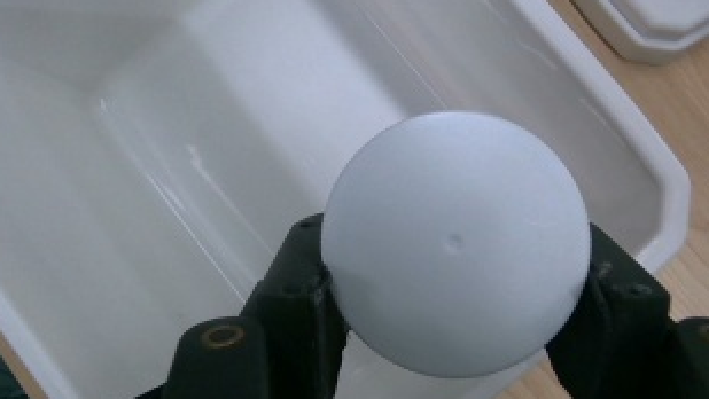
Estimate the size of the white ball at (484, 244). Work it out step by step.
True span ≈ 4.4 cm
Edges: (322, 244), (588, 244)
Span in the image = 588 − 322 = 266 px
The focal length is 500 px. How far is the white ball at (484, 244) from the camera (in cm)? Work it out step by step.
Depth = focal length × true span ÷ span in the image = 500 × 4.4 ÷ 266 = 8.3 cm
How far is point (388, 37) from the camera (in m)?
0.264
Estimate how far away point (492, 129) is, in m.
0.081
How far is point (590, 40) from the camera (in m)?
0.257
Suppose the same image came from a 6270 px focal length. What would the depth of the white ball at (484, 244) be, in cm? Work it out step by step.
Depth = focal length × true span ÷ span in the image = 6270 × 4.4 ÷ 266 = 103.7 cm
